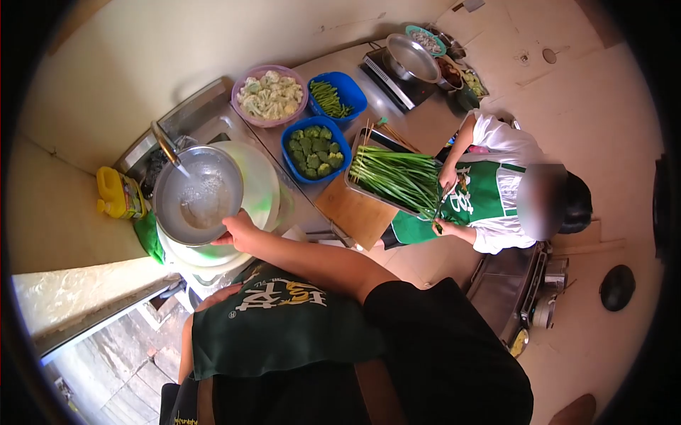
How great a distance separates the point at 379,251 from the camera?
68.89 inches

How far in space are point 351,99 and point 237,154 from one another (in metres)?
0.469

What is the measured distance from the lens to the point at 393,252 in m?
1.741

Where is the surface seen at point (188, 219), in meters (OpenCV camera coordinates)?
(-0.389, 0.028, 0.475)

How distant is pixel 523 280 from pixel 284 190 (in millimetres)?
2280

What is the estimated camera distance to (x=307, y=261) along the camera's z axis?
37.9 centimetres

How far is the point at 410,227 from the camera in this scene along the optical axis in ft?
4.150

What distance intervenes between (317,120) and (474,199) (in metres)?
0.645

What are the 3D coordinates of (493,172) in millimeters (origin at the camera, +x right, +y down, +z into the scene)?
(556, -131, 624)

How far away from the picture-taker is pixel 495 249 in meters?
0.746

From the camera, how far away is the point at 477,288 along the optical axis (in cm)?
211.8

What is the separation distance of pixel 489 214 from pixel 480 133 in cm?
30.8

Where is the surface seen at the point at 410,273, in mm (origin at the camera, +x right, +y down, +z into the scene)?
(654, 580, 1817)

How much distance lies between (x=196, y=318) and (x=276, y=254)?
0.633 feet

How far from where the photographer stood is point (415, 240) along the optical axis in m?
1.275

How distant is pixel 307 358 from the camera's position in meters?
0.171

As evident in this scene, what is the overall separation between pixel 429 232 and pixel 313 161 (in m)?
0.900

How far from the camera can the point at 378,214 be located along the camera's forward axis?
2.562 ft
